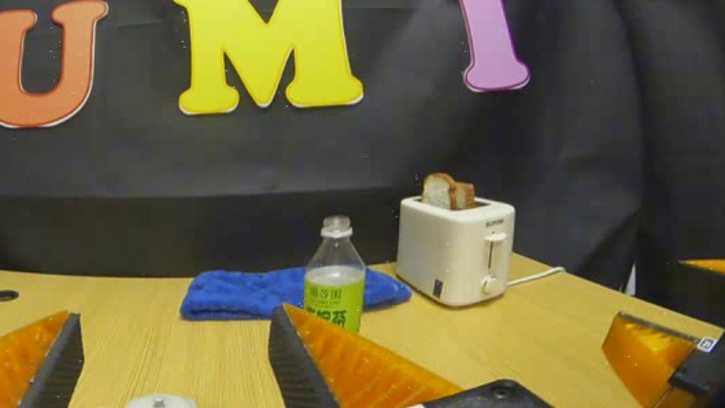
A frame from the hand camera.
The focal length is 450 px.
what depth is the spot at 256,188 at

The depth is 75.4cm.

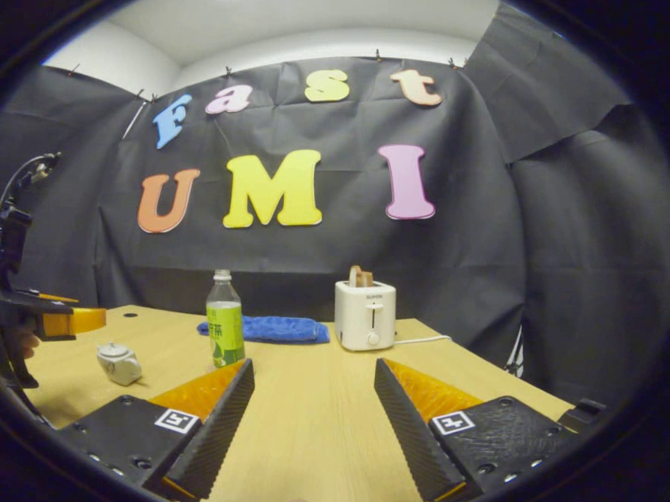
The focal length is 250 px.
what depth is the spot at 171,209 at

The depth is 84.3cm.

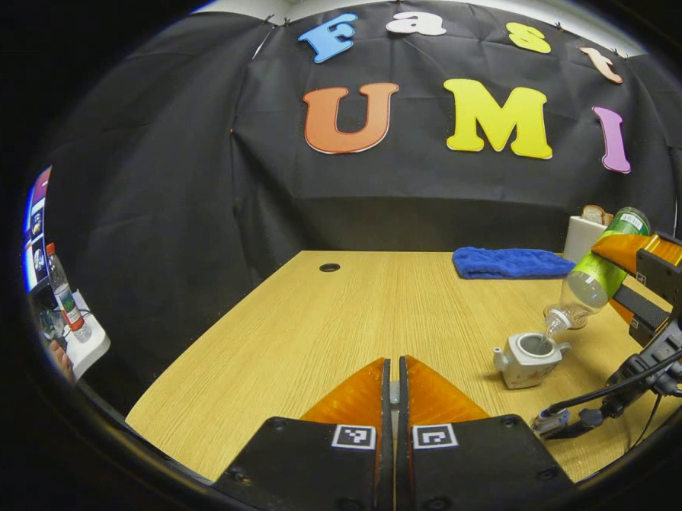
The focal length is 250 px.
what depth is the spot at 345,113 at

The depth is 62.2cm.

